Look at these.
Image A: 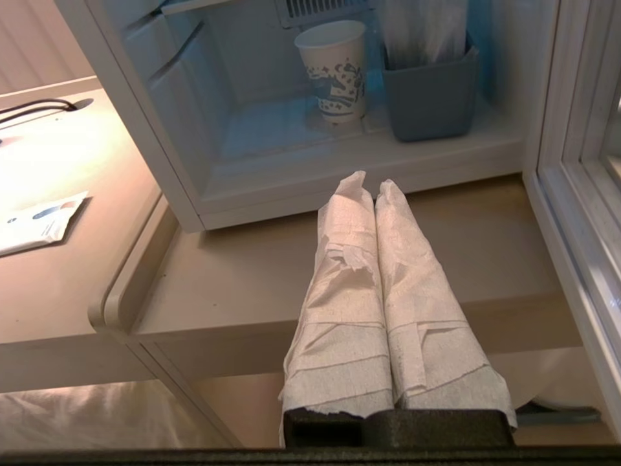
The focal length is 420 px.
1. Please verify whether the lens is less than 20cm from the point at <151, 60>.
no
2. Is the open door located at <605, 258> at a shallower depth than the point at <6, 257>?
yes
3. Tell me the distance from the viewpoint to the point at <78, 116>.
approx. 86.2cm
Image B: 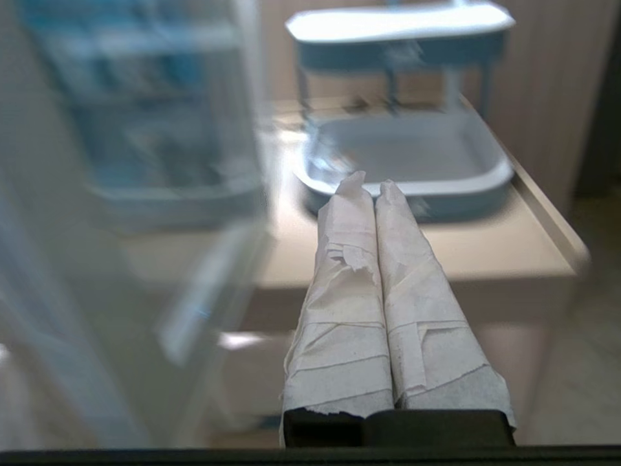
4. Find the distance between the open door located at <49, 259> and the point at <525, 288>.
approx. 52.4cm
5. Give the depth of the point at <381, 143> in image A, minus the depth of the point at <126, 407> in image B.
13.3cm
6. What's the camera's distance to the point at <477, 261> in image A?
approx. 35.7cm
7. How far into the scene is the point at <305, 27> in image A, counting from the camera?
approx. 51.0cm
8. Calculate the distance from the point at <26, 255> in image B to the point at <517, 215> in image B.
approx. 62.0cm
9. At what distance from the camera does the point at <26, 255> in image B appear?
approx. 23.0cm
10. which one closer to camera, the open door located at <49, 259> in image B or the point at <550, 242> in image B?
the open door located at <49, 259> in image B
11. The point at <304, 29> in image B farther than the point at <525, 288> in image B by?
approx. 12.3cm
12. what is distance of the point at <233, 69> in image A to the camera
approx. 54.8cm
